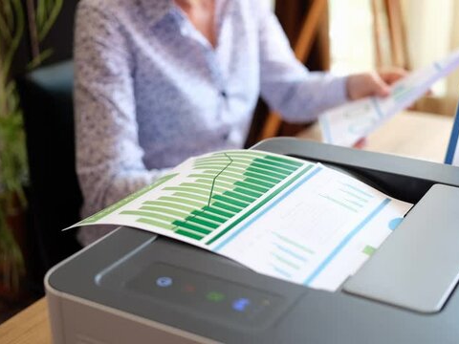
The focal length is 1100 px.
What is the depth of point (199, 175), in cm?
87.3
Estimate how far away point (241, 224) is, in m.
0.802
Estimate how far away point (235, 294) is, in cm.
73.2
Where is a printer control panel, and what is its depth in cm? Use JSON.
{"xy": [206, 295], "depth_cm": 73.2}
